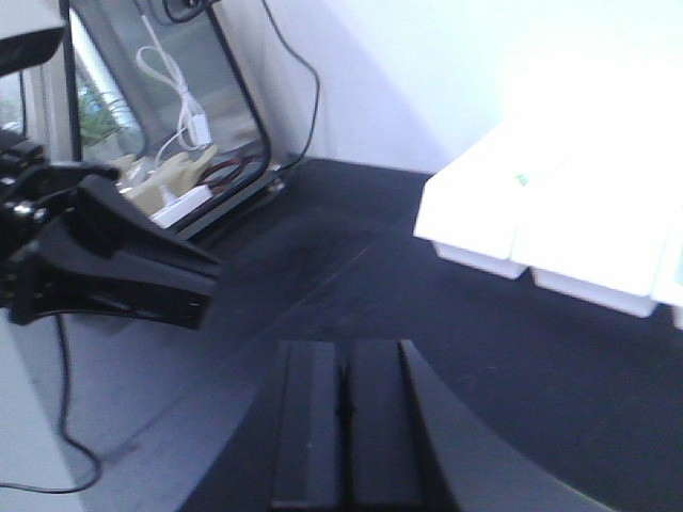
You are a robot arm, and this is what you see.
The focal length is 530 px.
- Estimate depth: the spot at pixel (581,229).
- Approx. 584 mm
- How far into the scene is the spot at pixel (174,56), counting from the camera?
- Approx. 1023 mm
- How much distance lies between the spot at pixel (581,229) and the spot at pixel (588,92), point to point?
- Approx. 220 mm
